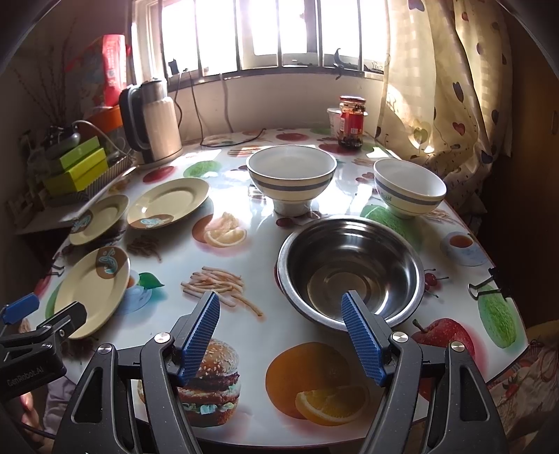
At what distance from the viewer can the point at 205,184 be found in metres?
0.34

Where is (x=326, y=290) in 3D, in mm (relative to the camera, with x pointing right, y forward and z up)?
(45, 196, -49)

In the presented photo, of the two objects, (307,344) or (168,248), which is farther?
(168,248)

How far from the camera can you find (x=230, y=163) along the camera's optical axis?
1.441 ft

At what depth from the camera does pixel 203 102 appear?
2.050 feet

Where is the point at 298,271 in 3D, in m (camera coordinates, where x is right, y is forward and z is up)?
(0.017, 0.194, -0.031)

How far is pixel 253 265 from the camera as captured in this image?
22.7 centimetres

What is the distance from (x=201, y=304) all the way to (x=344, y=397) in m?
0.12

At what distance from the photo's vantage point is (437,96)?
0.42 meters

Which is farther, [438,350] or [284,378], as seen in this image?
[284,378]

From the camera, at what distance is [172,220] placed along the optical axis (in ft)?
0.87

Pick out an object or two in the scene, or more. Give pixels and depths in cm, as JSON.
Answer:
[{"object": "far-middle plate", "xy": [168, 203], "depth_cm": 32.1}, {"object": "steel bowl", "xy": [349, 269], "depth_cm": 20.9}, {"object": "red jar", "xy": [353, 122], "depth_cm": 44.2}]

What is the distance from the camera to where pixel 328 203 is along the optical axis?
0.31 metres

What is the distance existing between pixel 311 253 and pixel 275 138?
0.48m

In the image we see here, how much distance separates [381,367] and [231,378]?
0.12 m

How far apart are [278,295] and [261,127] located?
667 mm

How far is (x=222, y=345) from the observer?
0.16m

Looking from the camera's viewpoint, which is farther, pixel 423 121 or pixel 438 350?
pixel 423 121
